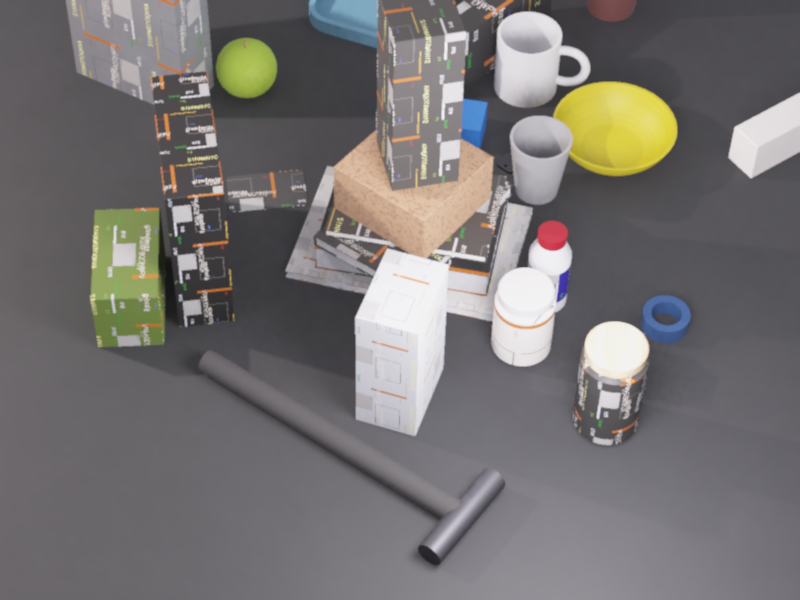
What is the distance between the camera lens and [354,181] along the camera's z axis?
2013 mm

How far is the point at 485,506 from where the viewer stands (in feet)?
6.208

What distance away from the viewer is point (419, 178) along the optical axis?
1993 millimetres

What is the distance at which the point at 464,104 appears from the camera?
221.3cm

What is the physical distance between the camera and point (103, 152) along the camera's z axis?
220.9 centimetres

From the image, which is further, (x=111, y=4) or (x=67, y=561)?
(x=111, y=4)

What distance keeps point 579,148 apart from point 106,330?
0.582 metres

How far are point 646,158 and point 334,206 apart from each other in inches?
14.85

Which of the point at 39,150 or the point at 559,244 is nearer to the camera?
the point at 559,244

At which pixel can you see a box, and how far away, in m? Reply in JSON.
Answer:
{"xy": [400, 341], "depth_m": 1.855}

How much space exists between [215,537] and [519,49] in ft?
2.398

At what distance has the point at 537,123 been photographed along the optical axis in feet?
7.038

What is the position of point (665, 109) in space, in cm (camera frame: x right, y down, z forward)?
(30.0, -21.5, 221.2)

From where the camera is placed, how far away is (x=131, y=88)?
2.258 meters

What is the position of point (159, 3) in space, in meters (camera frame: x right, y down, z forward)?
(-0.261, -0.321, 2.124)

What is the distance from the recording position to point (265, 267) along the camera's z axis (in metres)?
2.103

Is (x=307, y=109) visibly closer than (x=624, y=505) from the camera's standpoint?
No

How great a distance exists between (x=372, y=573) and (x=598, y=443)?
269 millimetres

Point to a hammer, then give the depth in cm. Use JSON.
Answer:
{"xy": [367, 458], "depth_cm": 191.7}
